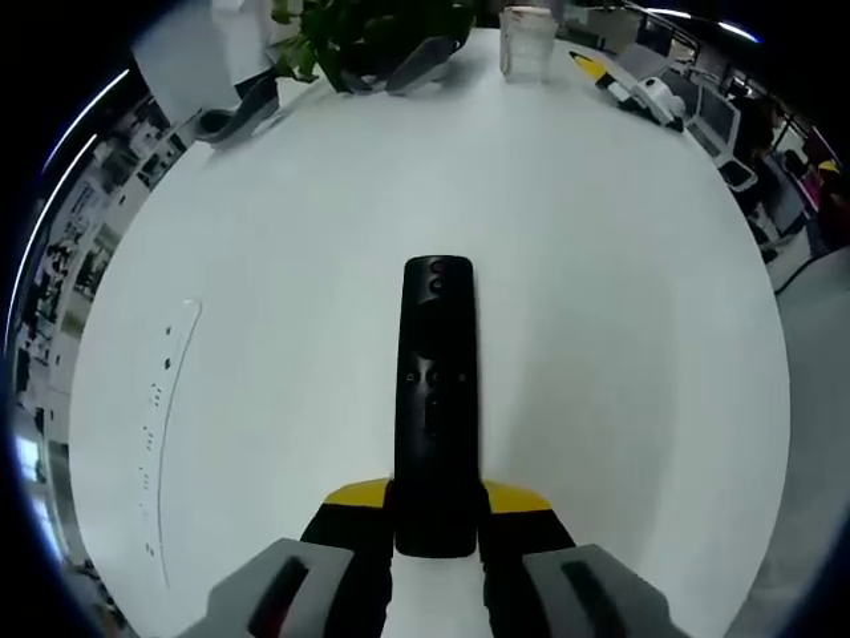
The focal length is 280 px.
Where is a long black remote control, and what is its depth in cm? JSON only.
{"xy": [434, 492], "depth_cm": 10.0}
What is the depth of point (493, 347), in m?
0.14
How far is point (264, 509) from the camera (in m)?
0.12
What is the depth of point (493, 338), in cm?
14.5
